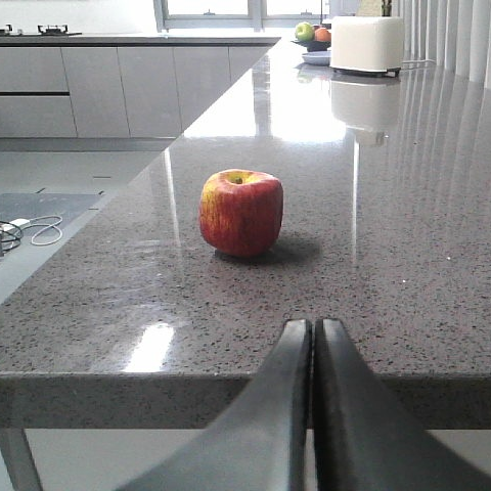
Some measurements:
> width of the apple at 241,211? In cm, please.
6.7 cm, roughly.
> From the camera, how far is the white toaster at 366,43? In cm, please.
That's 150.2 cm.
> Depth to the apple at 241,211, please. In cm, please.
That's 39.2 cm.
